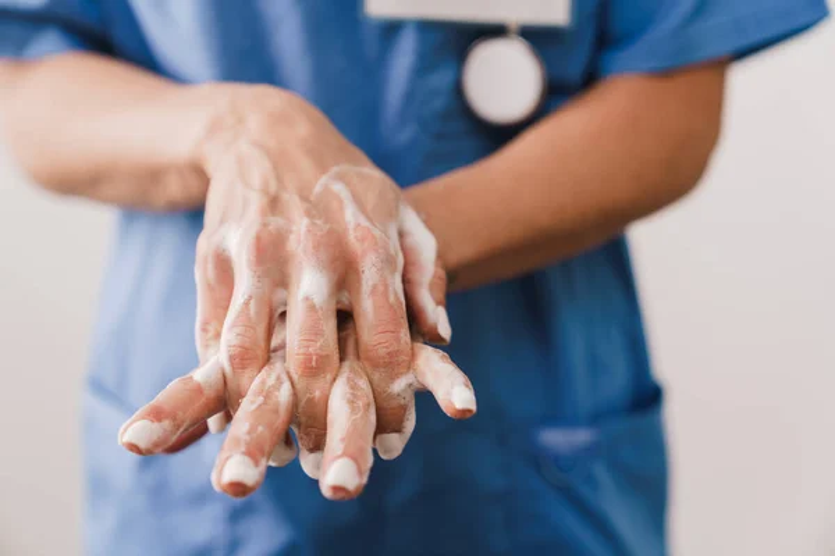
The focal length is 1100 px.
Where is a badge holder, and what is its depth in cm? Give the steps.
Position in the image: (503, 78)
Opposite edges: (507, 125), (508, 25)
Apparent span = sqrt((508 - 507)**2 + (125 - 25)**2) = 100 px
Real span ~ 4.0 cm
Distance from the camera = focal length * real span / apparent span = 1100 * 4.0 / 100 = 44.0 cm
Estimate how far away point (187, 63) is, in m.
0.446
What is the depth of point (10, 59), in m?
0.461
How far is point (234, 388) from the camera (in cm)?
33.6
